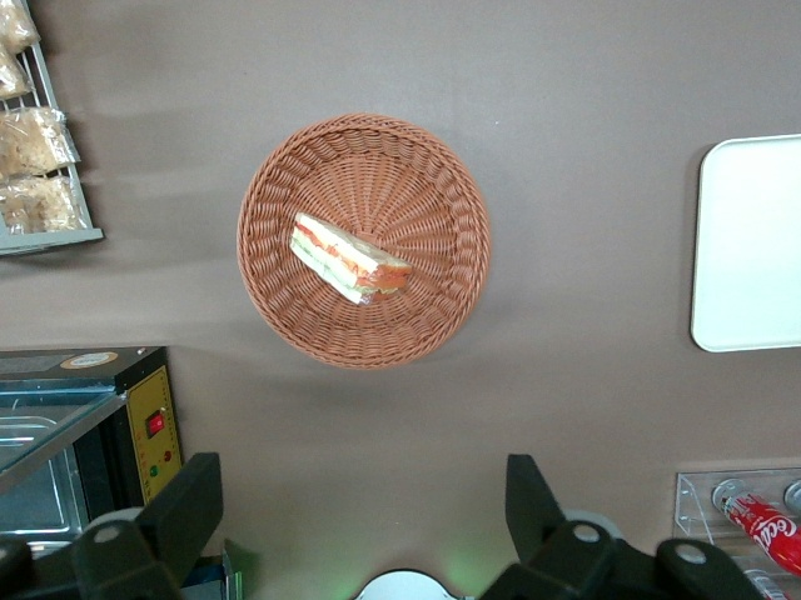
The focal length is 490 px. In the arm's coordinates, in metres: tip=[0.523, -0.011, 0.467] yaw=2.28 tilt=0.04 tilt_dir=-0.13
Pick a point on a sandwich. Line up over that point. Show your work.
Sandwich: pixel (348, 260)
Spot straight below the gripper: (400, 286)
Offset right in the picture ≈ -0.053 m
Offset up in the picture ≈ 0.034 m
Picture right, in the arm's axes = (cos(yaw), sin(yaw)) = (cos(2.28), sin(2.28)) = (-0.651, 0.759)
Picture up, in the arm's axes = (-sin(yaw), cos(yaw)) = (-0.759, -0.651)
Move = offset right · picture right + offset up · picture up = -0.053 · (-0.651, 0.759) + 0.034 · (-0.759, -0.651) = (0.009, -0.062) m
Target = tip + move = (0.523, -0.011) + (0.009, -0.062) = (0.532, -0.073) m
Distance to move = √(0.009² + (-0.062)²) = 0.063 m
Lined up already (within 0.02 m)? 0.063 ≥ 0.02, so no
